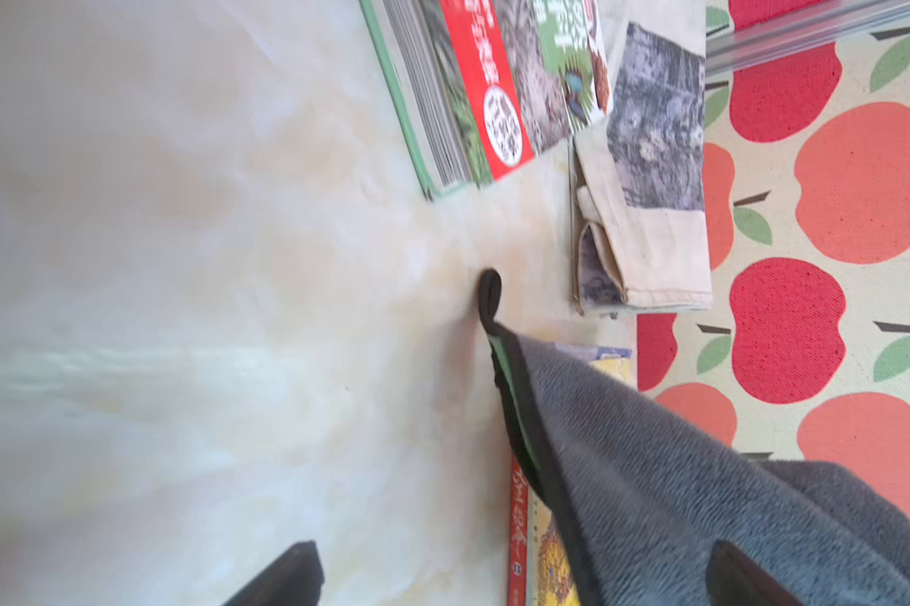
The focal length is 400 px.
If the robot picked up the book seen at column 491, row 52, which horizontal direction would it need to carry it to reach the cloth seen at column 820, row 528? right
quick one: in the image, would the book seen at column 491, row 52 go down or up to get to the cloth seen at column 820, row 528? down
Determine whether a 34 centimeters forward translation of the gripper moves the fingertips beyond the point level with the book seen at column 491, row 52. yes
